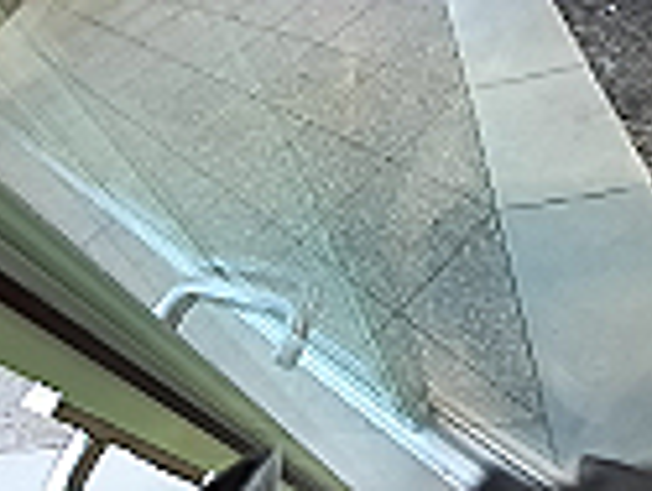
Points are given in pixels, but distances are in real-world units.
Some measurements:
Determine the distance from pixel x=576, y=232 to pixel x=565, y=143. 1.1 ft.
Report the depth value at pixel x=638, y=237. 4.1 ft.
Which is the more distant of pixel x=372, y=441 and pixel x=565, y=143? Pixel x=565, y=143.
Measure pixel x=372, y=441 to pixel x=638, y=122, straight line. 4.2 ft.
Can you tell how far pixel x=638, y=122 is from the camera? 4.7 ft.
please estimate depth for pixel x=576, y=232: 4.3 ft.
